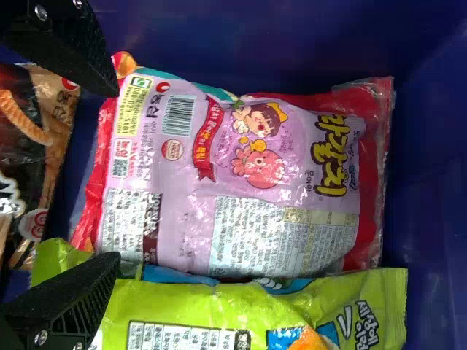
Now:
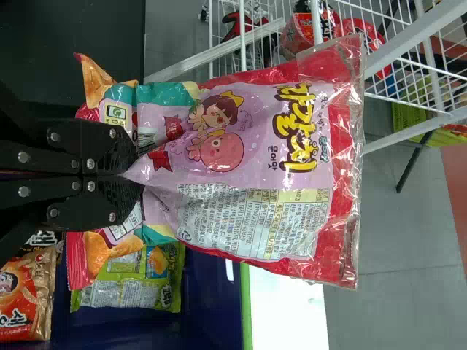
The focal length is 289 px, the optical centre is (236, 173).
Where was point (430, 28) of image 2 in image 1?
out of view
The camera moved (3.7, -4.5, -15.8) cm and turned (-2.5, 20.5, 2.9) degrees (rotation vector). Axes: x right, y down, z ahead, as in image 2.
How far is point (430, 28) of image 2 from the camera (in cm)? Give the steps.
Same point in image 1: out of view, so can't triangulate
Depth ~ 26.3 cm
